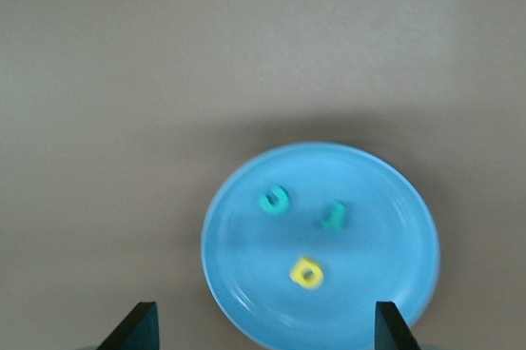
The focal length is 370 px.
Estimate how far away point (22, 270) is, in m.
0.37
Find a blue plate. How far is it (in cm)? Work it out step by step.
Pixel: (319, 233)
Edge pixels: (226, 314), (412, 186)
Span in the image = √((412 - 226)² + (314 - 186)²) = 226 px
Actual span ≈ 19.6 cm
Distance from the camera = focal length · actual span / span in the image = 370 · 19.6 / 226 = 32.1 cm
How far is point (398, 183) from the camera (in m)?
0.29
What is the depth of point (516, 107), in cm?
29.1
